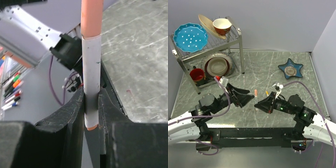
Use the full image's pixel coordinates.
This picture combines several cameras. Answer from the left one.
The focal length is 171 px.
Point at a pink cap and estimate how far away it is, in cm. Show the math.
Pixel: (92, 6)
Opposite edges: (81, 8), (102, 9)
Size in the image = √((102 − 81)² + (9 − 8)²) = 21 px
True size ≈ 1.2 cm
Depth = focal length × true size / size in the image = 171 × 1.2 / 21 = 9.8 cm
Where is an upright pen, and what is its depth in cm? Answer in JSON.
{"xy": [91, 58], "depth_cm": 10.9}
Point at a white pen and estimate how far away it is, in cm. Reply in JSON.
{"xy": [91, 72], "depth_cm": 11.5}
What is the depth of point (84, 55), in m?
0.11
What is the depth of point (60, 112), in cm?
9.0
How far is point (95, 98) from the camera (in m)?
0.13
